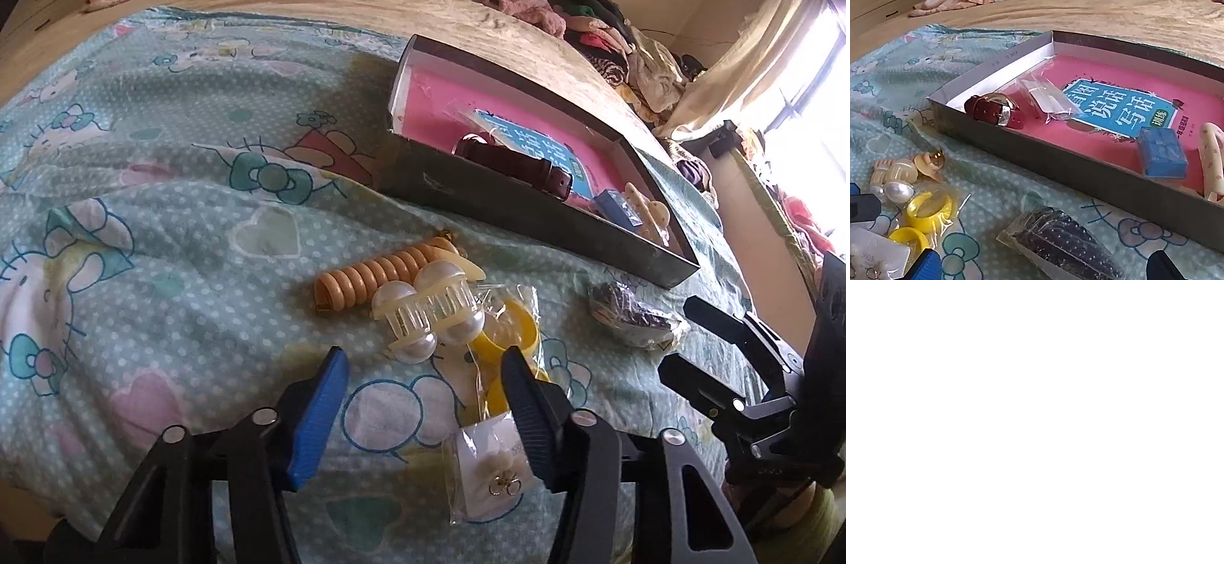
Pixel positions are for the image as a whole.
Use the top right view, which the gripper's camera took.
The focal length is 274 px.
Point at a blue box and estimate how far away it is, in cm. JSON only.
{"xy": [1162, 153], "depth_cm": 17.7}
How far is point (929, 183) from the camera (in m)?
0.211
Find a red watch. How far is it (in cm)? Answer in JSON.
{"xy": [993, 110], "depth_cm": 18.6}
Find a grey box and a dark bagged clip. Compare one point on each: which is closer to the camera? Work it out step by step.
Grey box: pixel (1118, 191), depth ≈ 16.7 cm
Dark bagged clip: pixel (1069, 248), depth ≈ 13.8 cm
Compare the depths: 13.8 < 16.7
Answer: dark bagged clip
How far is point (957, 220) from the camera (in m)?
0.187
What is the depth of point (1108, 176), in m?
0.163
